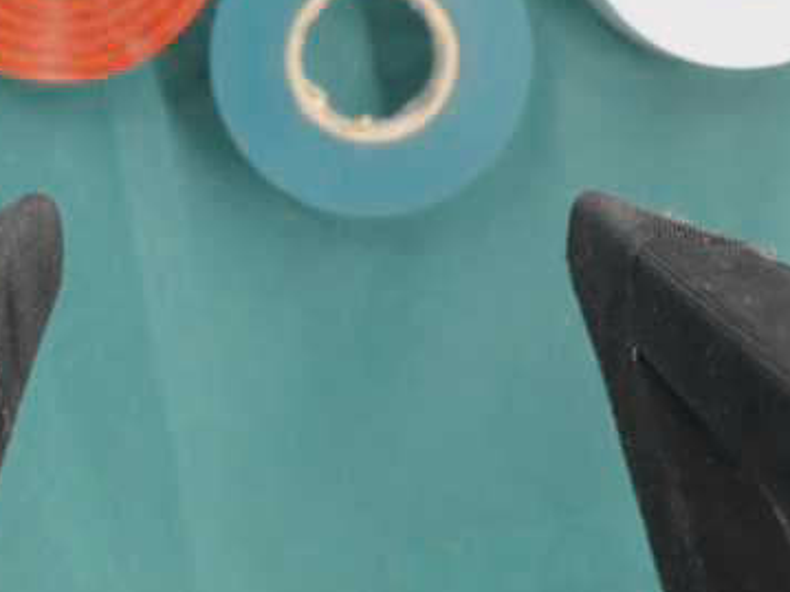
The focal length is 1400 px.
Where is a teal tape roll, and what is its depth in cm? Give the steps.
Location: (399, 163)
Edge pixels: (212, 56), (531, 56)
Size in the image = 531 - 212 = 319 px
Physical size ≈ 7.0 cm
Depth = focal length * physical size / size in the image = 1400 * 7.0 / 319 = 30.7 cm
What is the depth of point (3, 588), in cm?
33.8
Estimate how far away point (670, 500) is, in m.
0.135
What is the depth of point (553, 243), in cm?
33.4
